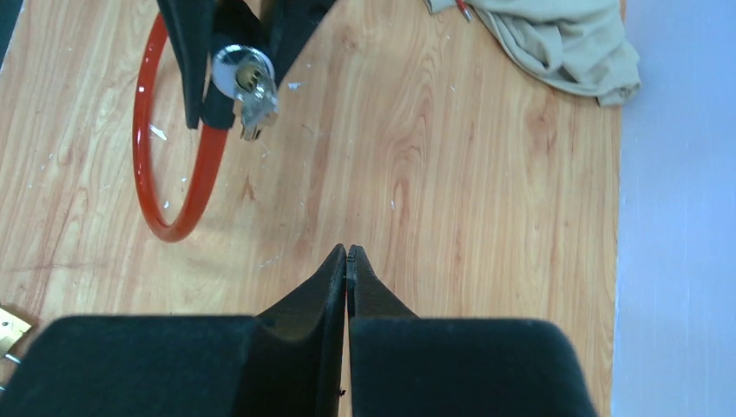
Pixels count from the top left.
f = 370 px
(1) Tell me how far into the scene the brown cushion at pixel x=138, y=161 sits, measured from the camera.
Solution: I don't see the brown cushion anywhere in the frame.
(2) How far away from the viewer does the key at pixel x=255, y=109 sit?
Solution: It's roughly 14.6 cm from the lens.
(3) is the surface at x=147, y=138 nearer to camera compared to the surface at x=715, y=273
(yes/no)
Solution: Yes
